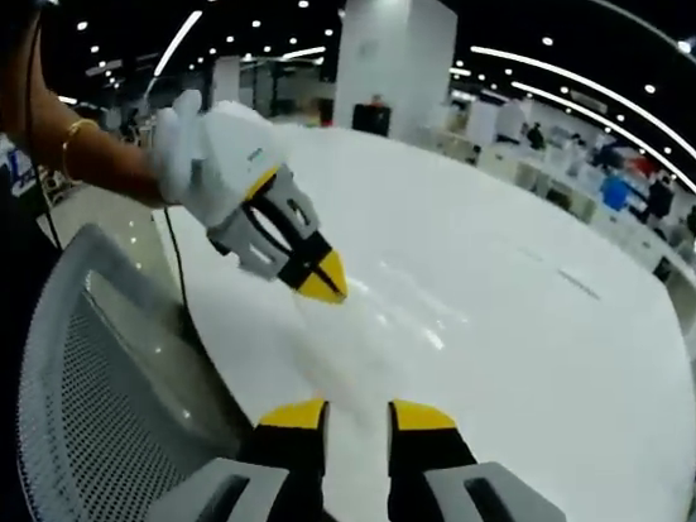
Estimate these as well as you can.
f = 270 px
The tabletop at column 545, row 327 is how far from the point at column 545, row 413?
about 149 mm

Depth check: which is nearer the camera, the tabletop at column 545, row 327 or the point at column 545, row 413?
the point at column 545, row 413

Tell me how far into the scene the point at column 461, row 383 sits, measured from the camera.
about 242 mm

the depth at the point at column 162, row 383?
about 200 mm

